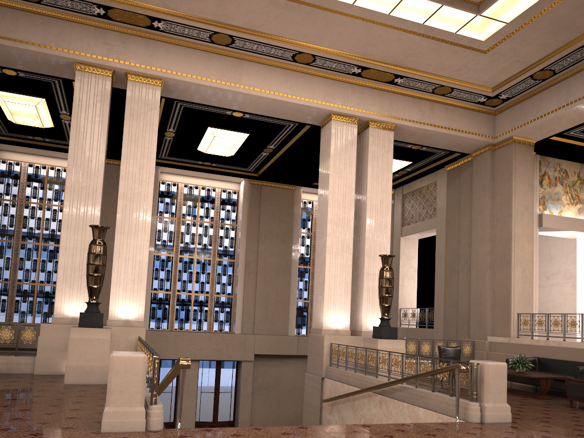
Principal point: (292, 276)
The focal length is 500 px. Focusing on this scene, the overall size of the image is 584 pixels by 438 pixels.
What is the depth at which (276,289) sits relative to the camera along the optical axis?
18.5 m

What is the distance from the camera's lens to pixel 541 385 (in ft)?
31.1

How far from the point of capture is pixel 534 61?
11.3 meters

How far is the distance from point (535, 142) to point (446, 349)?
20.9ft

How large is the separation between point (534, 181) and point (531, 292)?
344 centimetres

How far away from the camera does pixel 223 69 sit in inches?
444

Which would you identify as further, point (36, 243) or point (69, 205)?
point (36, 243)

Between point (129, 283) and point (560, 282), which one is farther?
point (560, 282)

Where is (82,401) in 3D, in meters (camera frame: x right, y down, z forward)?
(-2.89, 1.72, 6.95)

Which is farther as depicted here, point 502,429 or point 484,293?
point 484,293

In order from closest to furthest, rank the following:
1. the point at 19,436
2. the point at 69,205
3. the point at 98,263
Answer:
1. the point at 19,436
2. the point at 98,263
3. the point at 69,205

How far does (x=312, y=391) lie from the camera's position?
11827 mm

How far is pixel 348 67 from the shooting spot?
11.8 meters

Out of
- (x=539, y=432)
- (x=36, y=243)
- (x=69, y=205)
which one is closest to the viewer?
(x=539, y=432)

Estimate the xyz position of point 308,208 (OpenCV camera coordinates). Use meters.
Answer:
(0.64, -2.70, 19.90)

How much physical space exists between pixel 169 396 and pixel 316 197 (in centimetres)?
935

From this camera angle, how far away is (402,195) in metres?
18.4

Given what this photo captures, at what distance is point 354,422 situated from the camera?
9873 mm

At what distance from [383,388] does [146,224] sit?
590 centimetres

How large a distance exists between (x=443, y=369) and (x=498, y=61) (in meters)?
7.96

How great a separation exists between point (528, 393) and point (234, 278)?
11.4 meters

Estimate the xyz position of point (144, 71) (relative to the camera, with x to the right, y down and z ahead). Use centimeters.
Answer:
(-315, -436, 1068)

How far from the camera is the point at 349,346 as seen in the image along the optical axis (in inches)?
418
